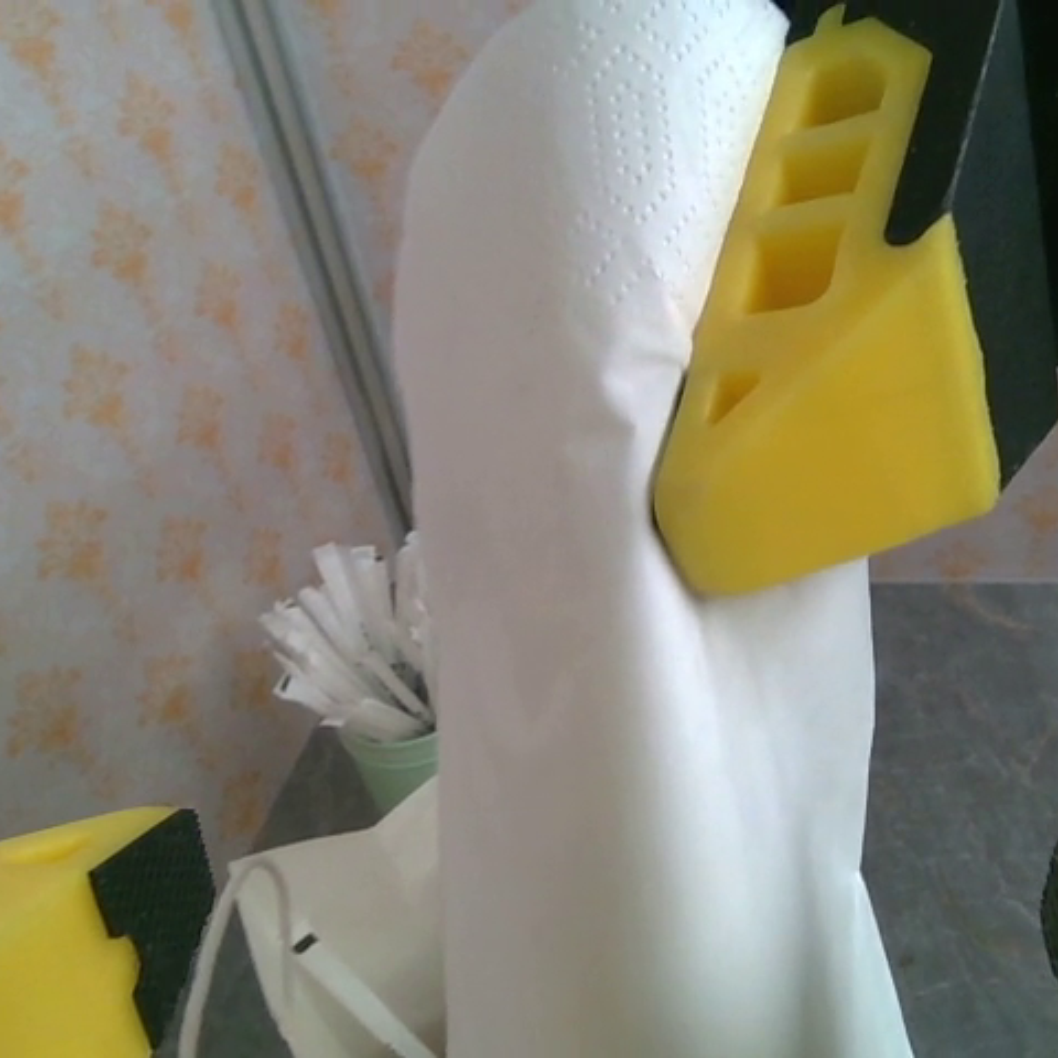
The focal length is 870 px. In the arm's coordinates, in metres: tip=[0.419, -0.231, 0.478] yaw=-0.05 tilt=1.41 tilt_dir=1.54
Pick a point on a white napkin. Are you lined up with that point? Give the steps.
White napkin: pixel (624, 662)
Spot straight below the gripper: (624, 851)
Gap right in the picture ~ 0.003 m
Gap up in the picture ~ 0.006 m
Picture right, in the arm's axes = (cos(yaw), sin(yaw)) = (cos(-0.05), sin(-0.05)) = (0.999, -0.050)
Picture up, in the arm's axes = (-sin(yaw), cos(yaw)) = (0.050, 0.999)
Move = gap right * picture right + gap up * picture up = 0.003 * (0.999, -0.050) + 0.006 * (0.050, 0.999) = (0.003, 0.006) m
New position = tip + move = (0.419, -0.231) + (0.003, 0.006) = (0.422, -0.225) m
Distance to move = sqrt(0.003**2 + 0.006**2) = 0.007 m
Lined up (within 0.02 m)? 0.007 < 0.02, so yes
